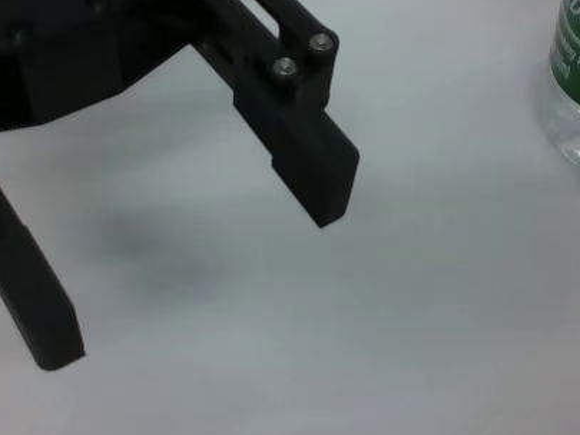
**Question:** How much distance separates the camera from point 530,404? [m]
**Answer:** Depth: 0.230 meters.

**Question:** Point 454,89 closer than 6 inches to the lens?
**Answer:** no

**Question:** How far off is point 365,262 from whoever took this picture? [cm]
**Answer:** That's 26.1 centimeters.

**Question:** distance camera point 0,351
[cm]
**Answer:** Looks like 25.1 centimeters.

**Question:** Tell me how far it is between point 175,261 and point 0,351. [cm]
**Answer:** The distance is about 5.6 centimeters.

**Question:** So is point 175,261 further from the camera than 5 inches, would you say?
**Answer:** yes

